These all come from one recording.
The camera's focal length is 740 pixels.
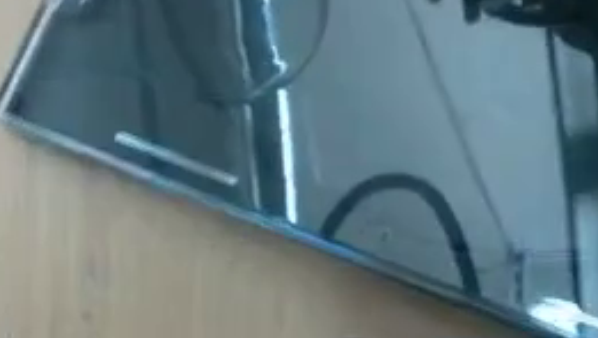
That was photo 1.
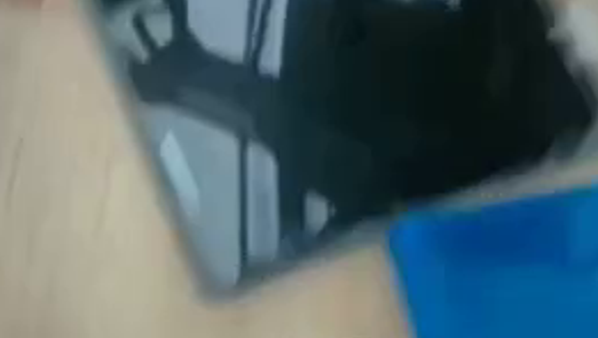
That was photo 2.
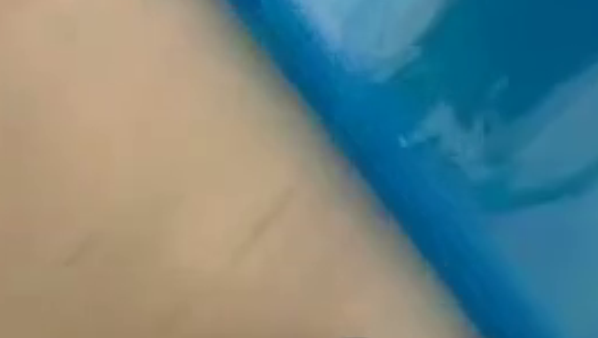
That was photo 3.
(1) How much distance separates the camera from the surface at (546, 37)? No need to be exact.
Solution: approx. 0.13 m
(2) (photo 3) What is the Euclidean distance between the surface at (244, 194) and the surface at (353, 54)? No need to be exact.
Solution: approx. 0.03 m
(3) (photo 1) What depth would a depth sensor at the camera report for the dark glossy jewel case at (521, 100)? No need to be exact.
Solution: approx. 0.12 m
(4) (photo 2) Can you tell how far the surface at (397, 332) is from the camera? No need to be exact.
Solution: approx. 0.19 m
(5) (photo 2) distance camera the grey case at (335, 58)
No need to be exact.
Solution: approx. 0.22 m
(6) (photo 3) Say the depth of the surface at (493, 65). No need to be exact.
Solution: approx. 0.12 m
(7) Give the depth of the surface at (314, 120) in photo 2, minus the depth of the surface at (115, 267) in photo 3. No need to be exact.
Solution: 0.09 m
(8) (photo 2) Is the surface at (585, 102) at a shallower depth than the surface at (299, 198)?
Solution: no
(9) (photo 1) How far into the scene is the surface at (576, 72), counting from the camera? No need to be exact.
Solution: approx. 0.12 m
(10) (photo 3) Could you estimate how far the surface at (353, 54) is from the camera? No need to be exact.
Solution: approx. 0.12 m
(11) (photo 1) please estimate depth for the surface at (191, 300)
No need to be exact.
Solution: approx. 0.12 m
